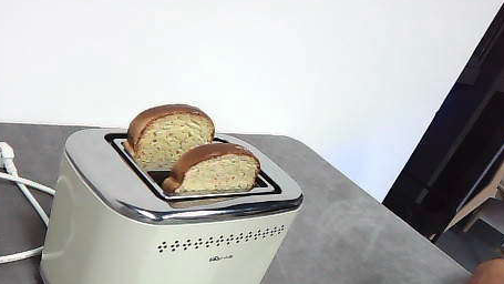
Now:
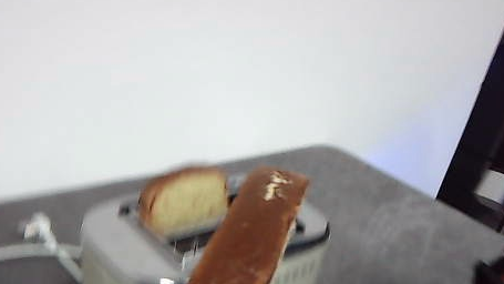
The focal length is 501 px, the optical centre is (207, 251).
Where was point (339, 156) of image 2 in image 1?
[301, 150]
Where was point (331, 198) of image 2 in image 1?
hidden
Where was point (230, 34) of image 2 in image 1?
[223, 5]
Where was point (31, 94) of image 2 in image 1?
[14, 17]
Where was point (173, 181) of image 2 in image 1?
[164, 117]
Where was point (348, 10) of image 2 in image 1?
[334, 10]
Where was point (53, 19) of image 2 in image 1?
out of view
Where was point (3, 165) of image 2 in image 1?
out of view
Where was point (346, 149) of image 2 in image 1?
[306, 146]
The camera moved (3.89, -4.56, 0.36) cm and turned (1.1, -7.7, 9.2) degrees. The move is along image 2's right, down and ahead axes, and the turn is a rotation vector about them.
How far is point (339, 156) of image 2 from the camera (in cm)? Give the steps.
In image 1: (301, 150)
Lens distortion: small
Corrected for the turn = (301, 150) rotated by (-1.1, 7.7, -9.2) degrees = (355, 137)
Parallax in y = 137 − 156 = -19 px
Pixels from centre = 137 − 251 = -114 px
Depth = (focal length × move down − pixels from centre × move ahead) / parallax = (501 × (-4.56) − (-114) × 0.36) / (-19) = (-2284.56 − (-41.04)) / (-19) = -2243.52 / (-19) = 118.1 cm
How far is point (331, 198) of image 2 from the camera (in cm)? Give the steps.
In image 1: hidden, so can't triangulate
Estimated depth ≈ 99.8 cm
